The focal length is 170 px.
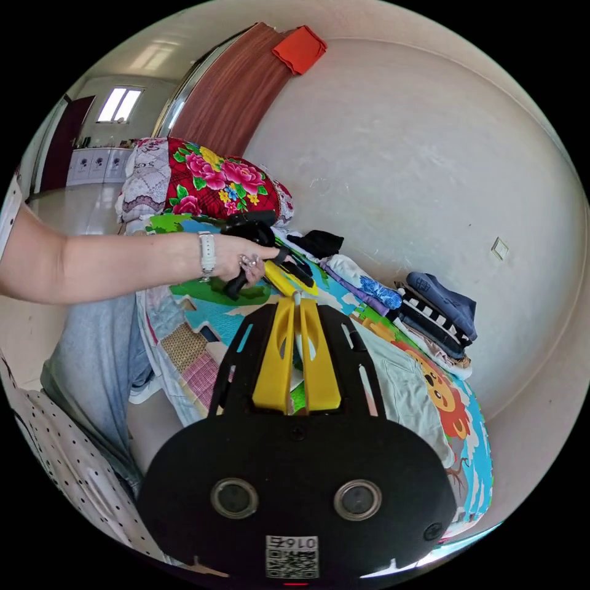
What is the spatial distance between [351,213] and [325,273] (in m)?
0.642

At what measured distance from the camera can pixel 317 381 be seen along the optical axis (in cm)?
6.6

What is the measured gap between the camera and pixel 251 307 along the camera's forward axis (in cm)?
42.0

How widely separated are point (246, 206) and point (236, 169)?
0.348 metres

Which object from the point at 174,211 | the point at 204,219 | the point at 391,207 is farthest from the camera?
the point at 391,207

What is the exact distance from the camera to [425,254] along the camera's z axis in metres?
1.007

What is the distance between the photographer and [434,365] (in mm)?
659

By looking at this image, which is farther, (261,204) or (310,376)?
(261,204)

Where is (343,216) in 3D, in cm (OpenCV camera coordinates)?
(37.4, -66.9, 125.1)

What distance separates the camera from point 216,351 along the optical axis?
28.5 cm

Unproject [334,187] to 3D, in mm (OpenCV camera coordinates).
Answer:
(308, -927, 1215)

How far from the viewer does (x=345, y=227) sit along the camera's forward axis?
1.269m

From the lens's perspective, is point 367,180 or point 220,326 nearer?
point 220,326

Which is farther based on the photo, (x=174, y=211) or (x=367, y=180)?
(x=367, y=180)

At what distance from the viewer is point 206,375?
0.271m

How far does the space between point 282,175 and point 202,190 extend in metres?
1.019

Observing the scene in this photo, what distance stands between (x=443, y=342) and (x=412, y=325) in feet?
0.639

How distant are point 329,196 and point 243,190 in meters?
0.699

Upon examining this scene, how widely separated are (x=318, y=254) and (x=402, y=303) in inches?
22.68

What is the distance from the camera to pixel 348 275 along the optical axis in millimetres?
884

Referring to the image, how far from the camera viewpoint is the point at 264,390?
6.3 centimetres

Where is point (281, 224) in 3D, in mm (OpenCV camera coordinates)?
(-132, -639, 1365)

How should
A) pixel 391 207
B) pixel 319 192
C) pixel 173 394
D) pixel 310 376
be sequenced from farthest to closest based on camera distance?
1. pixel 319 192
2. pixel 391 207
3. pixel 173 394
4. pixel 310 376
